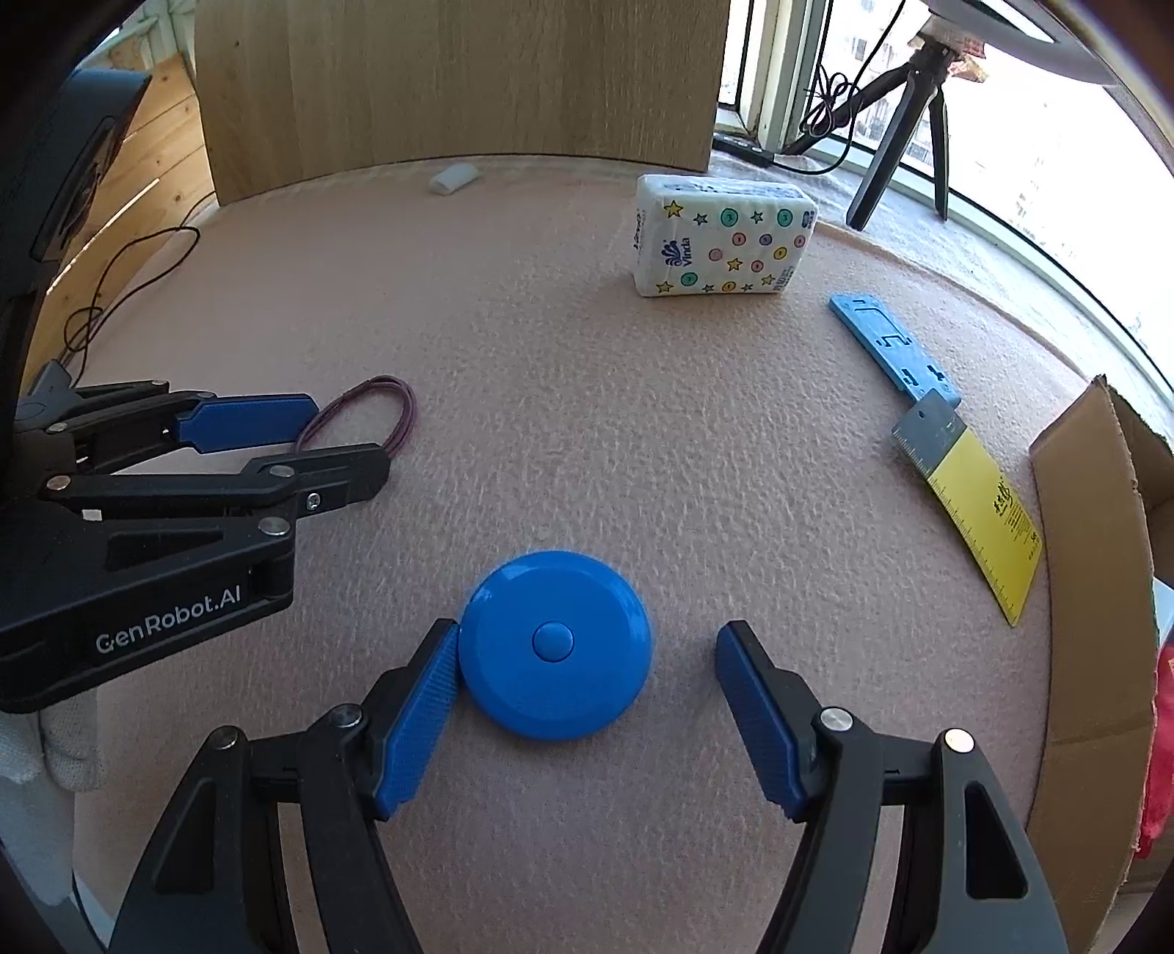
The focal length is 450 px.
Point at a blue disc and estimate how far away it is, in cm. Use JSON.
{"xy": [556, 637], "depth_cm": 10.8}
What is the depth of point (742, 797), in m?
0.101
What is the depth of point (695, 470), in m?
0.144
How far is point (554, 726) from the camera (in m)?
0.101
